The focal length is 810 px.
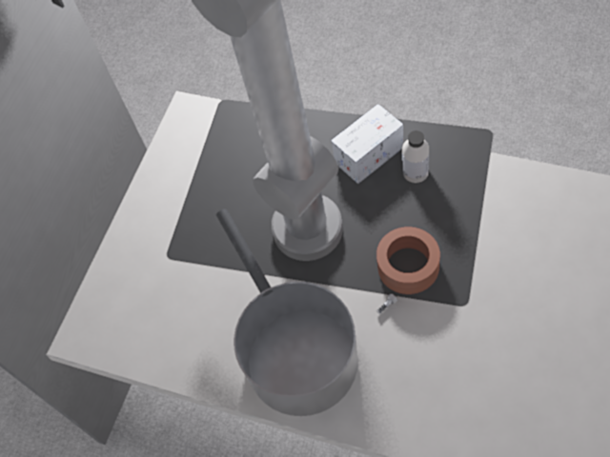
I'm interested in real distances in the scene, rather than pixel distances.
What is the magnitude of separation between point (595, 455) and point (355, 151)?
2.185ft

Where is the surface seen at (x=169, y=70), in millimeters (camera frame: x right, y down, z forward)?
(-477, -554, 2834)

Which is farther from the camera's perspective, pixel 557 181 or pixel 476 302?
pixel 557 181

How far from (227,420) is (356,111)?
108.4 centimetres

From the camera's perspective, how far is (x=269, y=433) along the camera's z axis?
2.161m

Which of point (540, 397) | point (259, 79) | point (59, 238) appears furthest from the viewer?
point (59, 238)

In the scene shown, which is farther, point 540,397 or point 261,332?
point 261,332

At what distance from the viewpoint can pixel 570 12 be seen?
9.038 ft

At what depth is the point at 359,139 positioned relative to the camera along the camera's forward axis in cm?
153.3

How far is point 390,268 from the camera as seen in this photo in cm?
142.5

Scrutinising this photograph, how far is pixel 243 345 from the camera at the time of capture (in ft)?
4.514

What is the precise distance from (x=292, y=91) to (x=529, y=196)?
1.940 ft

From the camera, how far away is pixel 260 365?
1.412 m

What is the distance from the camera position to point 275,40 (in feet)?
3.447

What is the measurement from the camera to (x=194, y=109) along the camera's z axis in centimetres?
171.4

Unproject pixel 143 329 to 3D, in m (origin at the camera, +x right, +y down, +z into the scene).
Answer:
(-0.296, 0.186, 1.475)

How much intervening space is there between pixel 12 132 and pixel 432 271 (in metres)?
0.815
